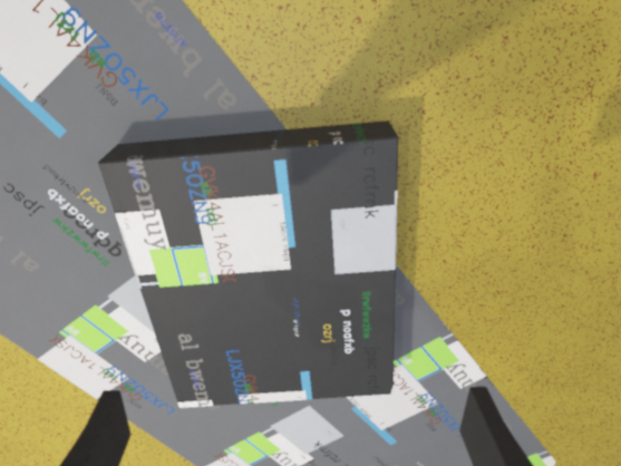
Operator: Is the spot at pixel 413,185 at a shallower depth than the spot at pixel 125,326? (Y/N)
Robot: Y
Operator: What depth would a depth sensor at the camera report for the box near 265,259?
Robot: Approximately 22.8 centimeters.
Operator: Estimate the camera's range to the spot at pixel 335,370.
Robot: That's 27.0 centimeters.
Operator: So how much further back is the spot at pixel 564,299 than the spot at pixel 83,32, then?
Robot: Close to 8.4 centimeters.
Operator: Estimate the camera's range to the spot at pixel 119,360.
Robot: Around 30.0 centimeters.
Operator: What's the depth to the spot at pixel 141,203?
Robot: About 21.1 centimeters from the camera.
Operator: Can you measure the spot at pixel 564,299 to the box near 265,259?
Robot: I'd say 19.3 centimeters.
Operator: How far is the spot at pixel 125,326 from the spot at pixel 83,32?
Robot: About 17.5 centimeters apart.
